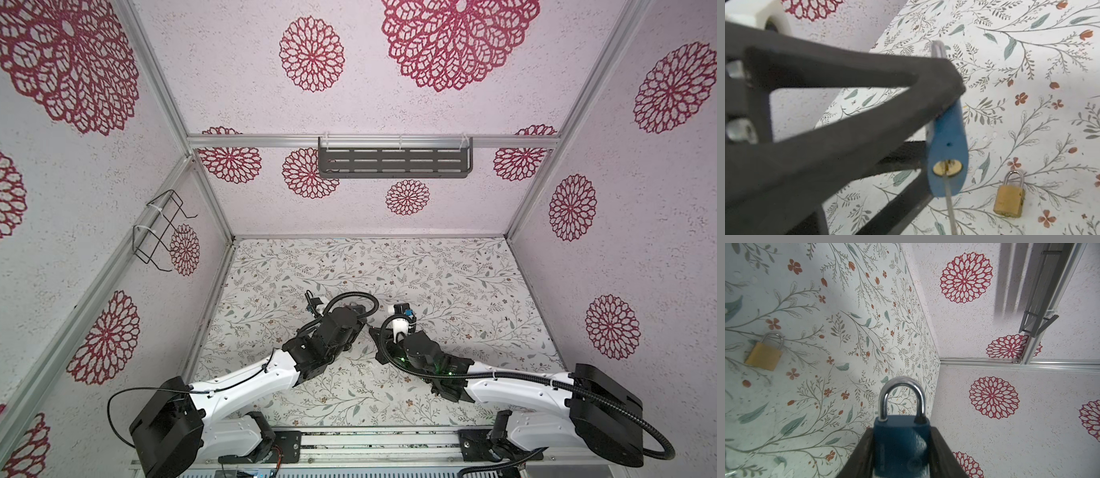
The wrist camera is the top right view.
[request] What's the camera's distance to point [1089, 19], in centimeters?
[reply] 33.4
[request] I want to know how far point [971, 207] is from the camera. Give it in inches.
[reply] 11.6
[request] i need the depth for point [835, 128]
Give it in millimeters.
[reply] 82
